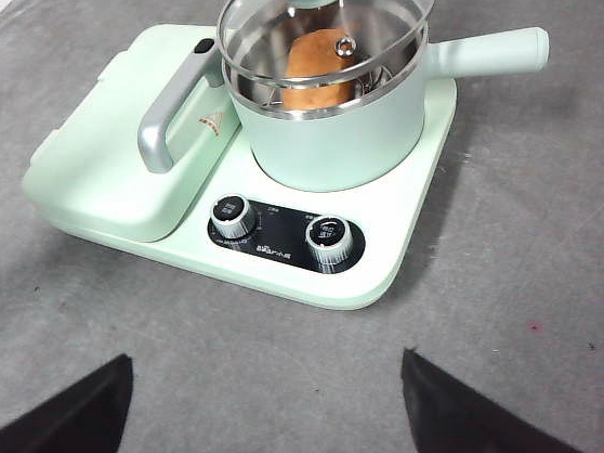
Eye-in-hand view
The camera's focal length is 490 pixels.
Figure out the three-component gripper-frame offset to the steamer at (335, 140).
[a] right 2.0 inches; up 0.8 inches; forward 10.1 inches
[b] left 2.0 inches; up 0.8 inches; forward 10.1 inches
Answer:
[a] right 2.0 inches; up 0.8 inches; forward 10.1 inches
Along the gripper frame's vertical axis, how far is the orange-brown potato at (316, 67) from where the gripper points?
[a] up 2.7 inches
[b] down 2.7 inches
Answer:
[a] up 2.7 inches
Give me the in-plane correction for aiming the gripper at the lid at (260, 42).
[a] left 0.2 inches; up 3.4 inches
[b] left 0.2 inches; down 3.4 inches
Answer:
[a] left 0.2 inches; up 3.4 inches
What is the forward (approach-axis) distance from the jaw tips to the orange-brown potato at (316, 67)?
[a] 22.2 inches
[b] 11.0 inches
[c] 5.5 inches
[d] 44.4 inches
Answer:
[b] 11.0 inches
